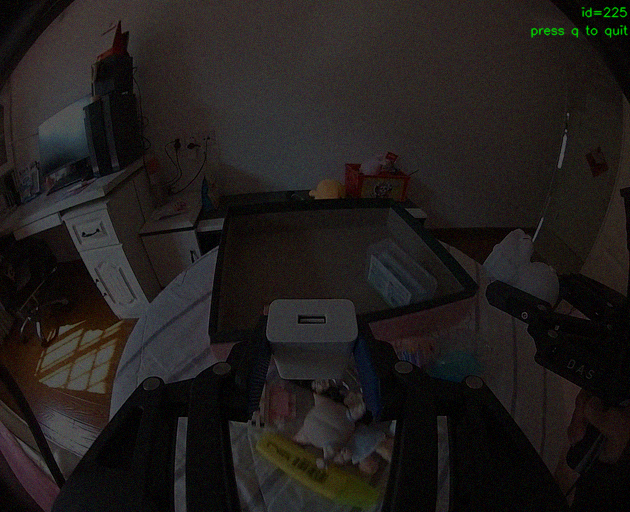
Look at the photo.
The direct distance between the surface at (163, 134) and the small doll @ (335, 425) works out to one hundred forty-two centimetres.
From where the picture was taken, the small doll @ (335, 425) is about fourteen centimetres away.
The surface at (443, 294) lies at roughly twenty-eight centimetres from the camera.
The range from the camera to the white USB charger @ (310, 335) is ten centimetres.
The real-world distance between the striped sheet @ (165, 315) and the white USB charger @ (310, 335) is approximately twenty-three centimetres.
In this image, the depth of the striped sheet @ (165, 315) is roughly twenty-four centimetres.
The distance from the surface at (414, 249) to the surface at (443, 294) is ten centimetres.
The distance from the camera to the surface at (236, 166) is one hundred twenty-two centimetres.
